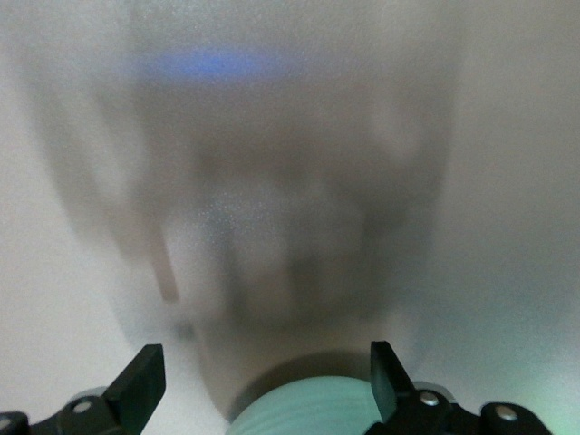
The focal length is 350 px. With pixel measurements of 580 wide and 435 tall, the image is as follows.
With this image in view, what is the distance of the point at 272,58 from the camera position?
0.388 feet

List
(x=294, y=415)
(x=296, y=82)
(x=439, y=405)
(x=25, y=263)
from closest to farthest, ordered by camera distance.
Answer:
(x=439, y=405), (x=296, y=82), (x=25, y=263), (x=294, y=415)

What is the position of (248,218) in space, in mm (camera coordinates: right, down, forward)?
(-18, 0, 147)

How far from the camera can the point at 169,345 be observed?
0.578 ft

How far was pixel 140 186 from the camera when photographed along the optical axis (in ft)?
0.44

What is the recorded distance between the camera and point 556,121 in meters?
0.14

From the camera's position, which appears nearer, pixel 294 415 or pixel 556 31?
pixel 556 31

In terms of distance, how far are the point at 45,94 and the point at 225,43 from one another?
0.204 ft

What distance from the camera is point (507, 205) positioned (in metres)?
0.16

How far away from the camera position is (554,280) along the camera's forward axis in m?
0.19

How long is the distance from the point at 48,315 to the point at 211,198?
0.10m

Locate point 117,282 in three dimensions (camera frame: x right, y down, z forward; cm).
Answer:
(-7.7, 2.8, 15.4)

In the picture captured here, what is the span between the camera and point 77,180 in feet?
0.43

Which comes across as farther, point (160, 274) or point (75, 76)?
point (160, 274)

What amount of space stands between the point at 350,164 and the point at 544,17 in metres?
0.08

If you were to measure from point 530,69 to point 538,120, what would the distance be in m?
0.02

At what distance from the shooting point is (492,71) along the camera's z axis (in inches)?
5.09

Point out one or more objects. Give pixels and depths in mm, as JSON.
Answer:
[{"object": "pale green curved wall", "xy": [308, 412], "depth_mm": 170}]
